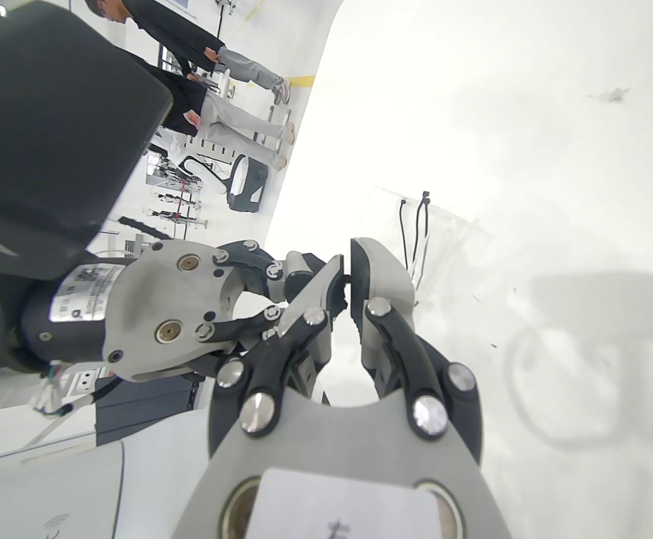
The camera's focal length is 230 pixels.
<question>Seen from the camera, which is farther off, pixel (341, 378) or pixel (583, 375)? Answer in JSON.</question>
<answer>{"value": "pixel (341, 378)"}</answer>
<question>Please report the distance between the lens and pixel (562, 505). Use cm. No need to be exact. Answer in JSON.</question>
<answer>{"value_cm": 14}</answer>
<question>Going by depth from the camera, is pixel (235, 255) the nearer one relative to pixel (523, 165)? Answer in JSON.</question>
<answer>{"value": true}</answer>
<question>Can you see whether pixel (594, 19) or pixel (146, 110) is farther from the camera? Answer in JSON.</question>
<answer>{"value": "pixel (594, 19)"}</answer>
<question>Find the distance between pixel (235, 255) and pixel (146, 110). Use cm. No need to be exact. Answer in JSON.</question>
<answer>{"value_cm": 9}</answer>
